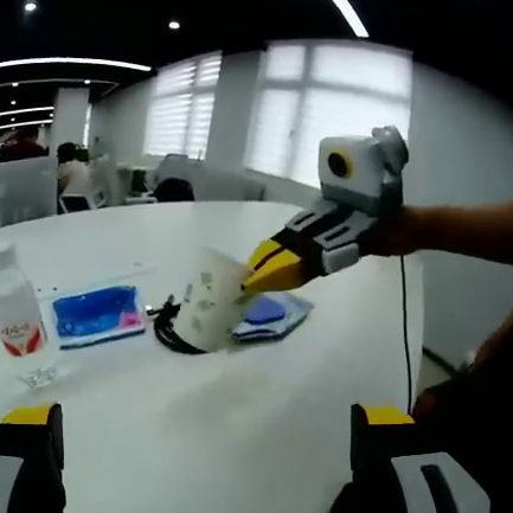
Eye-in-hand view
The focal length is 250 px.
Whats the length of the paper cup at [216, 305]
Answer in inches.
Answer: 3.2 inches
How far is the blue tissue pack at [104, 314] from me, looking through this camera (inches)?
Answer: 14.3 inches
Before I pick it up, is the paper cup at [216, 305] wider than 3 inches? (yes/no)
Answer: No
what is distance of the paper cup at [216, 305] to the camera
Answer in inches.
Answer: 8.0 inches
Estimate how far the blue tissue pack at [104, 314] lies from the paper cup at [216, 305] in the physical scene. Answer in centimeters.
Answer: 23.9 centimeters
